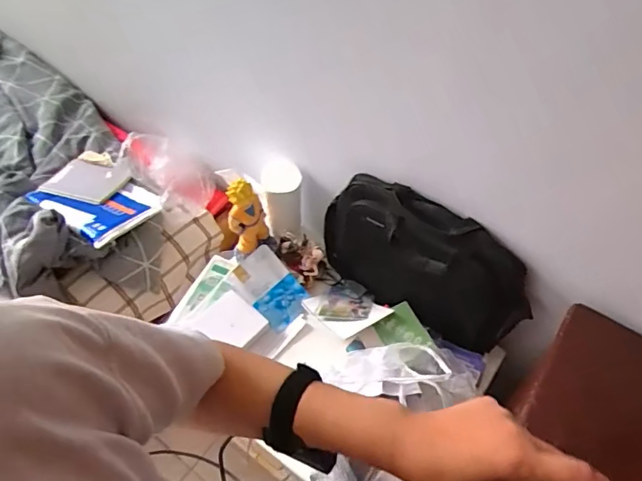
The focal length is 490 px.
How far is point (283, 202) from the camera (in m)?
1.06
